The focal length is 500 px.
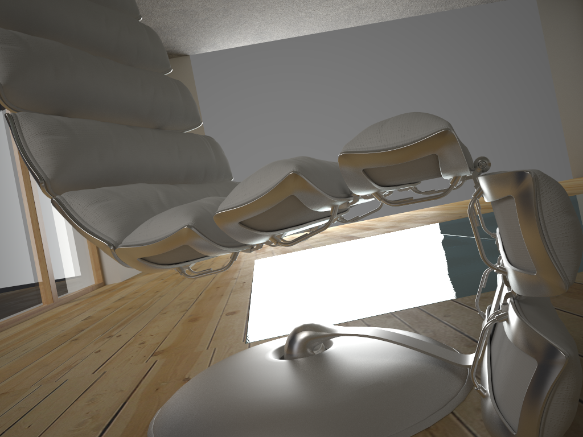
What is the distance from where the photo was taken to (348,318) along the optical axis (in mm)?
1306

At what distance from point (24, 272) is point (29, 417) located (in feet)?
6.86

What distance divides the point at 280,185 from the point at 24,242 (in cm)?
282

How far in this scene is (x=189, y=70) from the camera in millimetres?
6290

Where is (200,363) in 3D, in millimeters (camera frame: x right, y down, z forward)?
(-210, 368, 1162)

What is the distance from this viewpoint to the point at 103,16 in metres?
1.02

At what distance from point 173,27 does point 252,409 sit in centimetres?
525

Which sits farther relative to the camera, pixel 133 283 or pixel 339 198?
pixel 133 283

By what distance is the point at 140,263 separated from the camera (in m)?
0.67

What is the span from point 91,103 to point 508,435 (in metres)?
0.80

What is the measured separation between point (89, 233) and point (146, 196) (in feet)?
0.38

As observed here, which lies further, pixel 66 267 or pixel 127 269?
pixel 127 269

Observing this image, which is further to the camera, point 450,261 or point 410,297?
point 450,261

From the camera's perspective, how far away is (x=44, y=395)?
115 centimetres

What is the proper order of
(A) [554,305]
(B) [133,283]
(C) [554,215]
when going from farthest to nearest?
(B) [133,283] → (A) [554,305] → (C) [554,215]

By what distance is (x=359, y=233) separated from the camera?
4348 mm

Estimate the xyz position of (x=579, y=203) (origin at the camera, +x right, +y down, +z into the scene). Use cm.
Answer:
(177, 0, 311)

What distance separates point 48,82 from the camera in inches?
31.0

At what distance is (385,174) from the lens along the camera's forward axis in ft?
1.85

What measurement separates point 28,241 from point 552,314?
2997 mm

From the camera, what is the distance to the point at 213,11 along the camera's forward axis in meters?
5.14

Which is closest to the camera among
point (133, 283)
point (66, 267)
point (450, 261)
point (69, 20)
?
point (69, 20)

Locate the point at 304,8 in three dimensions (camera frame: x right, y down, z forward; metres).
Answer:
(0.15, -2.14, 5.53)
